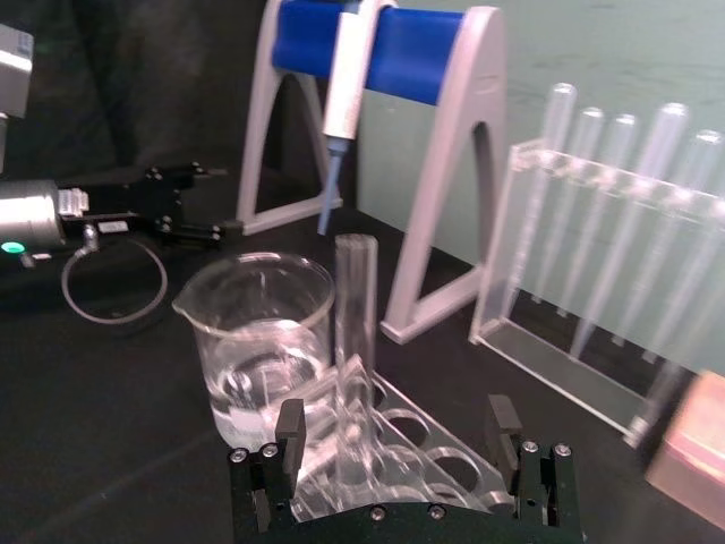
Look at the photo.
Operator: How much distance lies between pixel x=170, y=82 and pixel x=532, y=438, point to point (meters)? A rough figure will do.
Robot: I'd say 0.77 meters.
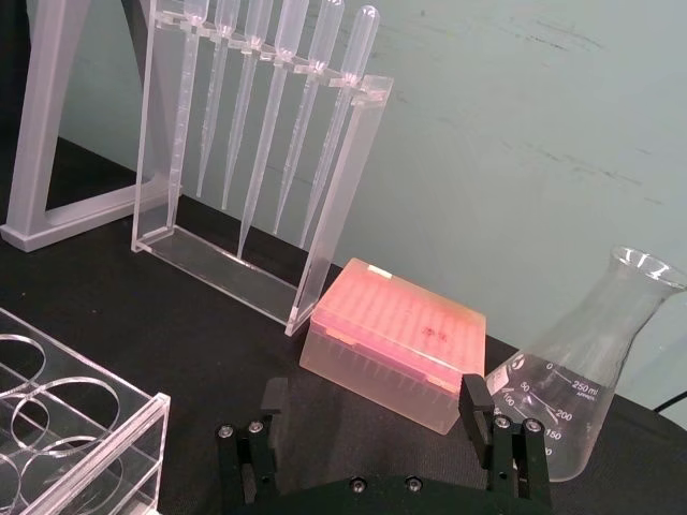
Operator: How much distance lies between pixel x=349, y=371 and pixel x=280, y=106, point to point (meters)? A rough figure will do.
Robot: I'd say 0.53 meters.
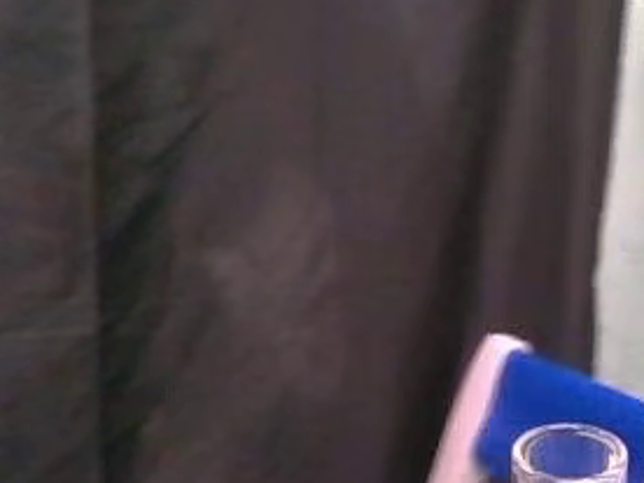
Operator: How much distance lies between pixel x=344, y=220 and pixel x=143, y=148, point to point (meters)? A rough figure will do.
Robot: I'd say 0.18 meters.
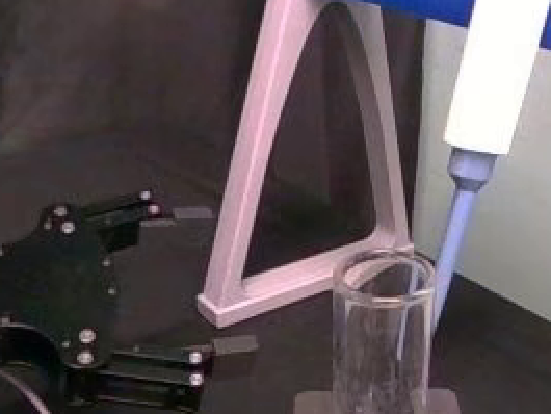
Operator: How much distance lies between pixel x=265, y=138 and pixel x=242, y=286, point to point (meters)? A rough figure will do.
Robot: I'd say 0.10 meters.
